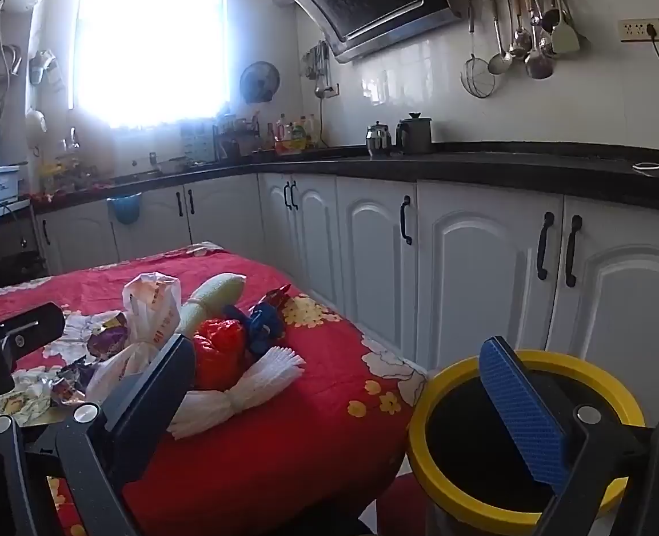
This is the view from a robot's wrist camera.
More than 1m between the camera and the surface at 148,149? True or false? true
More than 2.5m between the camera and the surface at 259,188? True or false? false
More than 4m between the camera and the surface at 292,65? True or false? false
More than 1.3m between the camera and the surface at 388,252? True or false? false
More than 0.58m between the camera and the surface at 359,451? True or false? false
